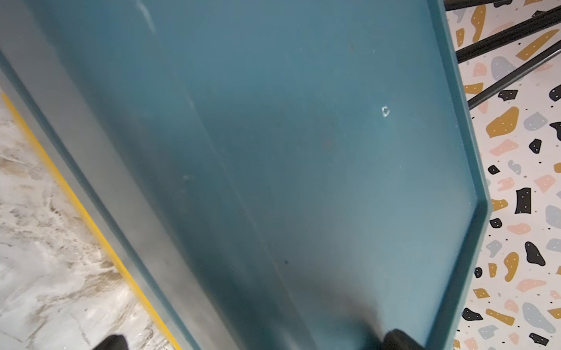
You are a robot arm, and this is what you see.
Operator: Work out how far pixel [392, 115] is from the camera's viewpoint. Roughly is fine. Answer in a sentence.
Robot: The z-distance from the camera to pixel [392, 115] is 0.12 m.
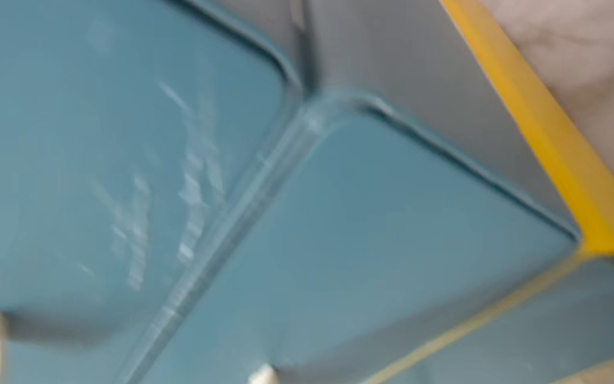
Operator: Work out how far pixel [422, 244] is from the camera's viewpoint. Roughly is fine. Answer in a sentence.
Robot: The z-distance from the camera to pixel [422, 244] is 0.08 m.
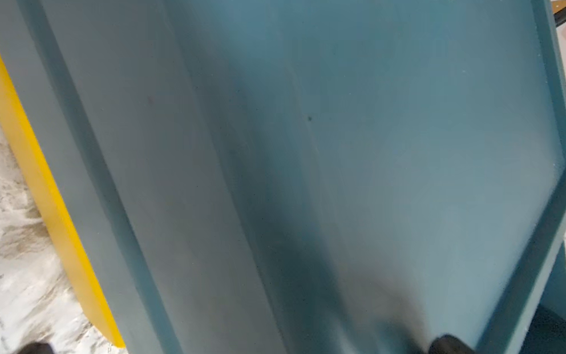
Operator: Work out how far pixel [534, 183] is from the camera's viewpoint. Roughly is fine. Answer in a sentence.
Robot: The z-distance from the camera to pixel [534, 183] is 0.17 m.
